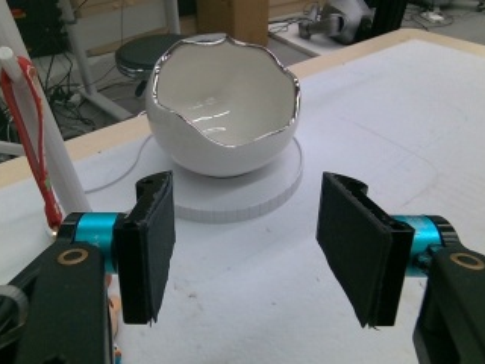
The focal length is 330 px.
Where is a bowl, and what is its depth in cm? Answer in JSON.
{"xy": [223, 114], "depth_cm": 33.7}
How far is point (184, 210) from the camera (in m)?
0.283
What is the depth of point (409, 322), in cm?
21.3
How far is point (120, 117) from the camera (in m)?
1.577
